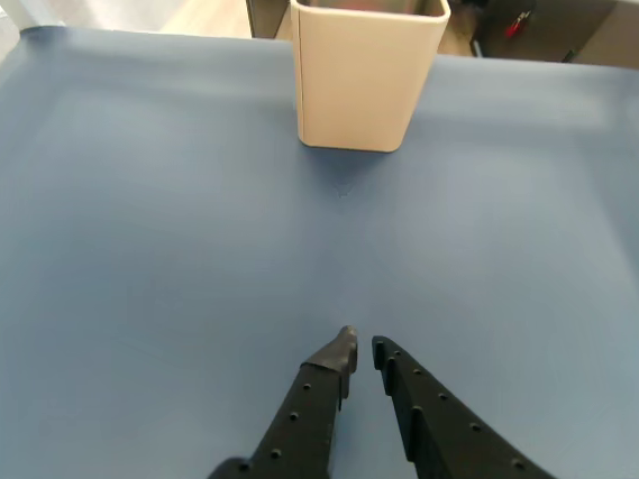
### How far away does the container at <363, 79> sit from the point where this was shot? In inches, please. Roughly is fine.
6 inches

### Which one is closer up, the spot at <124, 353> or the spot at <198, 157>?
the spot at <124, 353>

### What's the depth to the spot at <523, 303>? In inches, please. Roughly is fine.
6 inches

